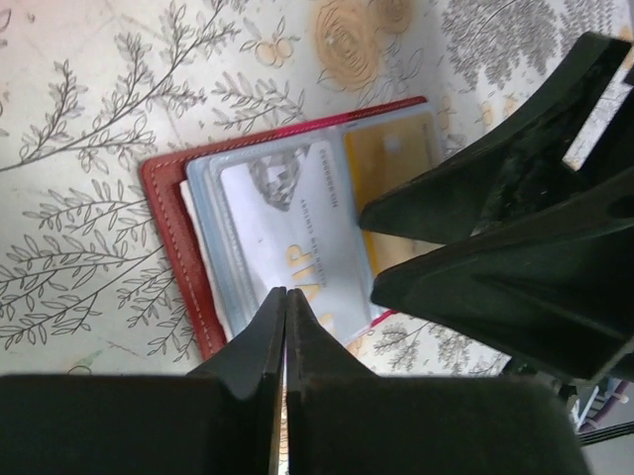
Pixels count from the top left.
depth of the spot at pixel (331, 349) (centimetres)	9.1
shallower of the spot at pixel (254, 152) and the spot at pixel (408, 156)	spot at pixel (254, 152)
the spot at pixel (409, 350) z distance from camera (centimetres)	23.7
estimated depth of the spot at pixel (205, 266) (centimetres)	15.8
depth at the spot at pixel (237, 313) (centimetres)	16.4
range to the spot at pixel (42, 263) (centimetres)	12.7
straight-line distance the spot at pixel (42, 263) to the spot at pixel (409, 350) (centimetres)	18.3
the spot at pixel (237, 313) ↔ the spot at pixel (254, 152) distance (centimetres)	6.3
